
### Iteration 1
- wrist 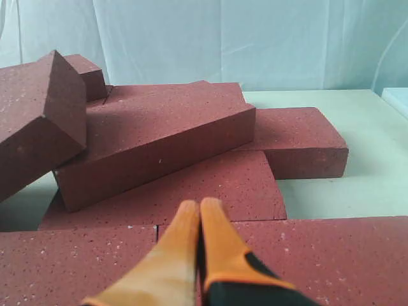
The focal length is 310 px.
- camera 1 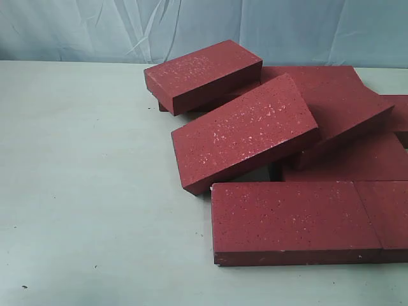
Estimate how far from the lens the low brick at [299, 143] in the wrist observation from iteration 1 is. It's about 16.1 inches away.

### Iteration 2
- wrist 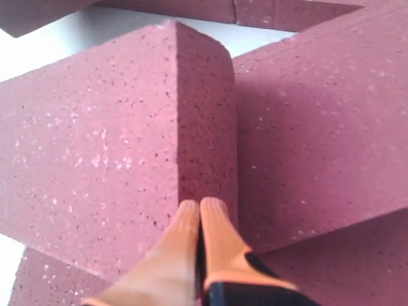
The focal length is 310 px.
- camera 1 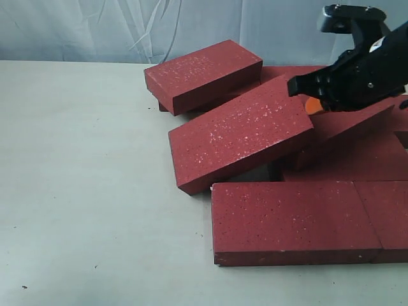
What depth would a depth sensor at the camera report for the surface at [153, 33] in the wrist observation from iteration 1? Roughly 24.7 inches.

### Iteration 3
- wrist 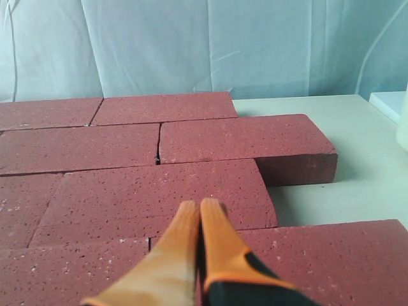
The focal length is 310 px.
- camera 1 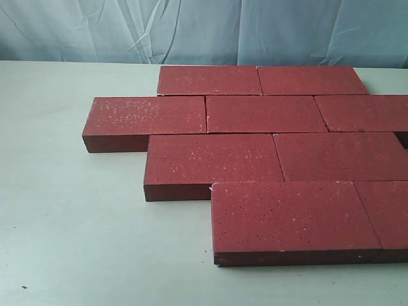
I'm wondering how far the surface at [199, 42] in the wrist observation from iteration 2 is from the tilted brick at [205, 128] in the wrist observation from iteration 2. Looks like 1.6 inches.
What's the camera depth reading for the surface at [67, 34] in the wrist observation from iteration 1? Looks like 24.9 inches.
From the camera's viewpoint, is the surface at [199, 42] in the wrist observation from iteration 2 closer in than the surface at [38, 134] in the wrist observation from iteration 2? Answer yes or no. yes
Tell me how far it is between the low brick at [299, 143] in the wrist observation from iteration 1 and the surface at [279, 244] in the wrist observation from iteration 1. Around 6.8 inches.
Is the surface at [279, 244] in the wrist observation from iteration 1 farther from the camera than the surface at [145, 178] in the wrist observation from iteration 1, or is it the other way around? The farther one is the surface at [145, 178] in the wrist observation from iteration 1.
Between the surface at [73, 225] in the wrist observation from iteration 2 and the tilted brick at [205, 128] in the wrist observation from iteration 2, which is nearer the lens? The tilted brick at [205, 128] in the wrist observation from iteration 2 is closest.
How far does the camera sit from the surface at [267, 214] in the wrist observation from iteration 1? Looks like 11.9 inches.
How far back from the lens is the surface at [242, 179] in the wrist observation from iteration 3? Its depth is about 14.3 inches.
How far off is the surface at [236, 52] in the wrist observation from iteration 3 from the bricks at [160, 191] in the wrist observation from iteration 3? Looks like 15.9 inches.
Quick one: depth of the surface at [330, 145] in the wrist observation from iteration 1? It's 15.9 inches away.
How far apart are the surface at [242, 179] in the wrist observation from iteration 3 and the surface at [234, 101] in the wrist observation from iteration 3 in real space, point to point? Looks like 13.9 inches.
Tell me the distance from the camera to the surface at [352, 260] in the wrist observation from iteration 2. The surface at [352, 260] in the wrist observation from iteration 2 sits about 8.5 inches away.
